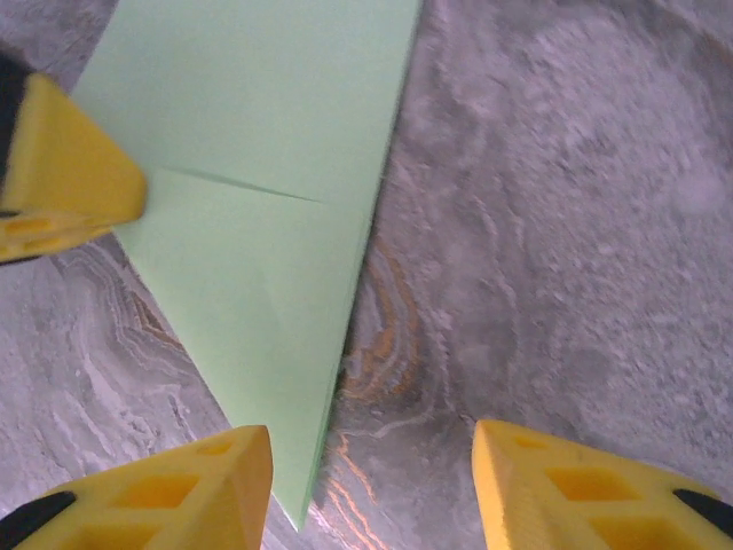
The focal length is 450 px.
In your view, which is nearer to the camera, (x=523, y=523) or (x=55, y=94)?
(x=523, y=523)

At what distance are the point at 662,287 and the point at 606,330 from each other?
0.060 ft

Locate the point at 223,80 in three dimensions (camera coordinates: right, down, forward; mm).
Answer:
(-54, -73, 167)

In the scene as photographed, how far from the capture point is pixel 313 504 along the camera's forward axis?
0.456 feet

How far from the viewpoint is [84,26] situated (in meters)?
0.19

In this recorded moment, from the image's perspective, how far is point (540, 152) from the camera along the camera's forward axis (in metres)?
0.13

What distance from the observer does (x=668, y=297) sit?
0.383ft

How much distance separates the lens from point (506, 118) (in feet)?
0.44

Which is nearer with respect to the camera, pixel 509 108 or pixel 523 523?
pixel 523 523

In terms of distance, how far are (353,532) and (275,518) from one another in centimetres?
2.6

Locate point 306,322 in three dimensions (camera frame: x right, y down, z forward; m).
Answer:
(-0.020, 0.015, 0.146)

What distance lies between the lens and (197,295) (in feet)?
0.52

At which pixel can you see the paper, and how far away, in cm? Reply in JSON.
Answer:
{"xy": [265, 172], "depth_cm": 15.7}

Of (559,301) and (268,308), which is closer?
(559,301)

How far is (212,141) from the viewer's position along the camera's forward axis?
0.542 ft

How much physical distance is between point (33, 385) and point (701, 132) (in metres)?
0.25

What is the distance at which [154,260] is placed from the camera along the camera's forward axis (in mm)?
166

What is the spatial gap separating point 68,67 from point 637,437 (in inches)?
10.01
